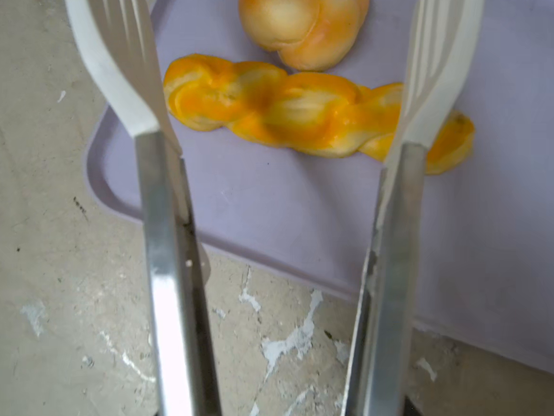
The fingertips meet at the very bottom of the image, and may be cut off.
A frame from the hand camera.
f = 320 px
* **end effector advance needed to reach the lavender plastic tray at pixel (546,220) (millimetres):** 138
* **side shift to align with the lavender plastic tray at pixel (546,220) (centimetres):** 18.2 to the right
